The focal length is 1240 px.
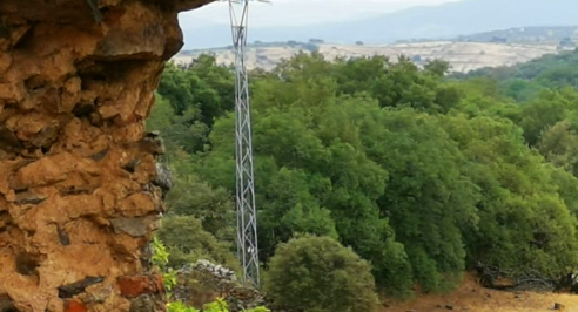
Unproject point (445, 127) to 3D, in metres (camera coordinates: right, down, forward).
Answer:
(3.86, -0.71, 30.51)

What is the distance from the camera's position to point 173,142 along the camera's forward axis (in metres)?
32.5

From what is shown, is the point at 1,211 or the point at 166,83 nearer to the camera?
the point at 1,211

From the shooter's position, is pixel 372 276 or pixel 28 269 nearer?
pixel 28 269

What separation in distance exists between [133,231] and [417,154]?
22.7 m

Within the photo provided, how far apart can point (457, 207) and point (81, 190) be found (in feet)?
75.6

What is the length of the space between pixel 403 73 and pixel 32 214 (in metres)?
32.8

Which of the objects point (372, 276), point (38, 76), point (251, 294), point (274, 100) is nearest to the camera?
point (38, 76)

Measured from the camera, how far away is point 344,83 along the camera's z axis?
122 feet

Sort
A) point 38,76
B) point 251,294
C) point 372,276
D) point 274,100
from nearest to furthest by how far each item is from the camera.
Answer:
point 38,76
point 251,294
point 372,276
point 274,100

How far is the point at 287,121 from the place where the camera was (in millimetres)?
27361

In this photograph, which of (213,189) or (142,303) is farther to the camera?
(213,189)

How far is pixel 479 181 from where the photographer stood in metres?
29.0

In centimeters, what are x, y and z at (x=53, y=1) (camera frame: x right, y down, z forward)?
(-88, -58, 482)

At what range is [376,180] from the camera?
2691 cm

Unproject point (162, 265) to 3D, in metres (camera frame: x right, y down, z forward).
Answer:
(-1.73, 1.52, 17.55)

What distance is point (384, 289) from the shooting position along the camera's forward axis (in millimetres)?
26437

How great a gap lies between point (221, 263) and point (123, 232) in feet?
57.9

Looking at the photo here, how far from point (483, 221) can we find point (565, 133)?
11124mm

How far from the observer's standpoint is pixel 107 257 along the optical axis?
16.8 ft

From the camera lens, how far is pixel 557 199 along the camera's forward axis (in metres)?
28.0

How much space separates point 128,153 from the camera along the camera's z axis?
524 centimetres

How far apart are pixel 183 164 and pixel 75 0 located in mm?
23517
